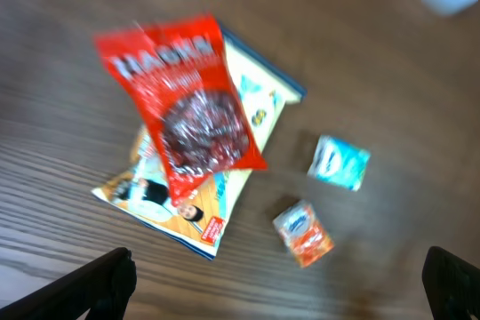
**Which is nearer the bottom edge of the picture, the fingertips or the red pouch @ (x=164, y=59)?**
The fingertips.

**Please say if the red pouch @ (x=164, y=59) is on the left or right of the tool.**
Left.

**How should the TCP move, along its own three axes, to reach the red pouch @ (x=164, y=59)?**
0.103 metres to the left, then 0.041 metres up, then 0.199 metres forward.

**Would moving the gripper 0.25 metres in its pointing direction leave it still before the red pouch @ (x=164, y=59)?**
Nope

